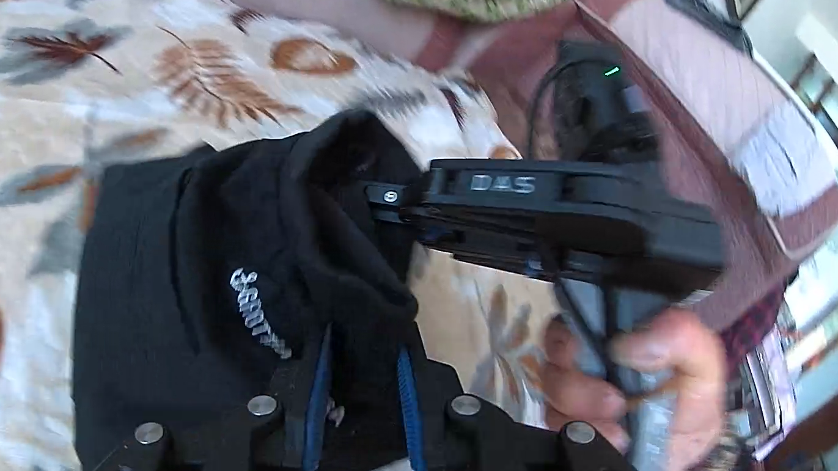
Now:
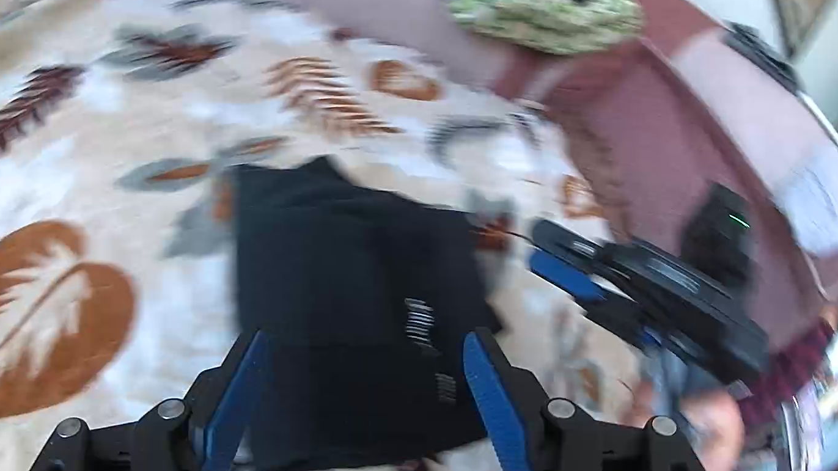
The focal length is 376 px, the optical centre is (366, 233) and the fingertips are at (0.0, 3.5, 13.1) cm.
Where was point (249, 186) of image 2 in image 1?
[106, 185]
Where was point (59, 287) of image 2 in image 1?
out of view
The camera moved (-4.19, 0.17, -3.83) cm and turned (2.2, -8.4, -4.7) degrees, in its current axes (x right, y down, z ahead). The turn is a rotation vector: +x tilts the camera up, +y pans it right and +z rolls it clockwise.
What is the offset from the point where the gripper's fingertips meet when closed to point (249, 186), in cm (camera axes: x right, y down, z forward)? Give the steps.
Same point in image 1: (106, 185)
Lens distortion: too large to triangulate
Depth ≈ 25.5 cm
Right of the camera ≈ -8.3 cm
Down from the camera ≈ -3.4 cm
From the fingertips = (right, down, depth) - fingertips = (-8.3, -3.4, 25.5) - (0.0, 3.5, 13.1) = (-8.3, -6.9, 12.4) cm
Between the fingers? no
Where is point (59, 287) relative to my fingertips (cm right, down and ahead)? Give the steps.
Same point in image 1: out of view, so can't triangulate
Depth ≈ 16.0 cm
Right of the camera ≈ -17.5 cm
Down from the camera ≈ 3.1 cm
From the fingertips = (right, down, depth) - fingertips = (-17.5, 3.1, 16.0) - (0.0, 3.5, 13.1) = (-17.5, -0.4, 2.9) cm
Between the fingers? no
